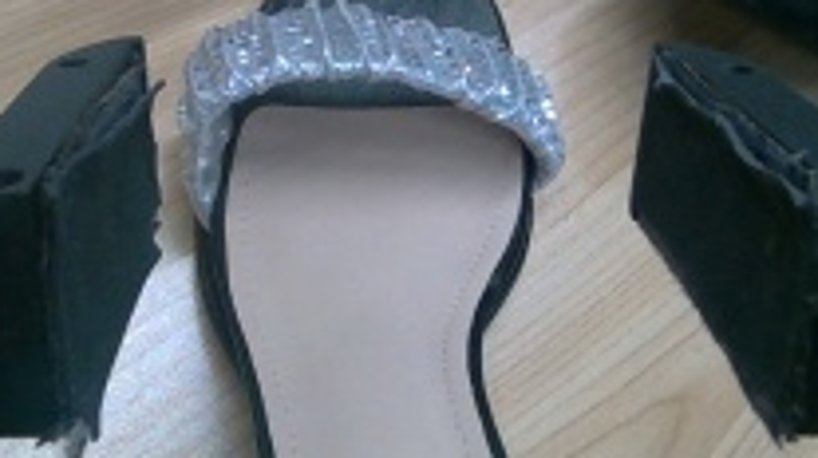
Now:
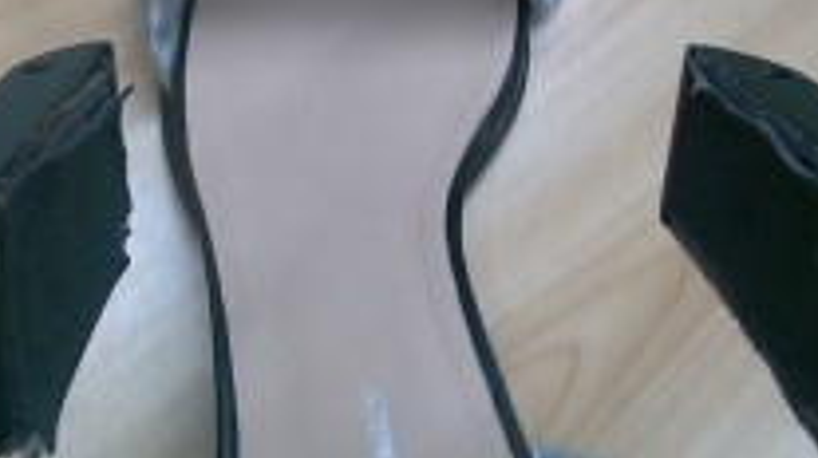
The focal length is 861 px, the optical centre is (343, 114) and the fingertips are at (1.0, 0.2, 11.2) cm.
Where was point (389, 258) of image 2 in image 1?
[418, 391]
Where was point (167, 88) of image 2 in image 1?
[206, 226]
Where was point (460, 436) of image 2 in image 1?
out of view
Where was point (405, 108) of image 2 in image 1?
[427, 252]
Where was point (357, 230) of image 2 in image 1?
[388, 364]
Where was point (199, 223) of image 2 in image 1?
[237, 348]
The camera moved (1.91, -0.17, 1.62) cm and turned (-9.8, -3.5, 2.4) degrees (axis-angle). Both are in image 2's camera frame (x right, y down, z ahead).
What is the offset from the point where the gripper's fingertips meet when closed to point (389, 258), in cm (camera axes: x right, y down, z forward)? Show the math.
Same point in image 1: (418, 391)
Lens distortion: small
Without the rotation = (418, 391) rotated by (9.8, 3.5, -2.4) degrees = (476, 233)
Disparity in x = 476 - 389 = 87 px
Pixels from centre = 476 - 343 = 133 px
Depth = (focal length * move right - pixels from centre * move ahead) / disparity = (861 * 1.91 - 133 * 1.62) / 87 = (1644.51 - 215.46) / 87 = 1429.05 / 87 = 16.4 cm
Right of the camera = (x - centre x) * depth / focal length = (389 - 343) * 16.4 / 861 = 0.9 cm
Down from the camera = (y - centre y) * depth / focal length = (258 - 114) * 16.4 / 861 = 2.7 cm
Offset = (right, down, depth) - fingertips = (0.9, 2.7, 16.4) - (1.0, 0.2, 11.2) = (-0.1, 2.5, 5.2) cm
If I closed now, would that point be between the fingertips? no
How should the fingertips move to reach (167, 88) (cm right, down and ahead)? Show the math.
Same point in image 1: (206, 226)
Lens distortion: small
Without the rotation = (206, 226) rotated by (9.8, 3.5, -2.4) degrees = (262, 82)
Disparity in x = 262 - 167 = 95 px
Pixels from centre = 262 - 343 = -81 px
Depth = (focal length * move right - pixels from centre * move ahead) / disparity = (861 * 1.91 - (-81) * 1.62) / 95 = (1644.51 - (-131.22)) / 95 = 1775.73 / 95 = 18.7 cm
Right of the camera = (x - centre x) * depth / focal length = (167 - 343) * 18.7 / 861 = -3.8 cm
Down from the camera = (y - centre y) * depth / focal length = (88 - 114) * 18.7 / 861 = -0.6 cm
Offset = (right, down, depth) - fingertips = (-3.8, -0.6, 18.7) - (1.0, 0.2, 11.2) = (-4.8, -0.8, 7.5) cm
If I closed now, would that point be between the fingertips? no
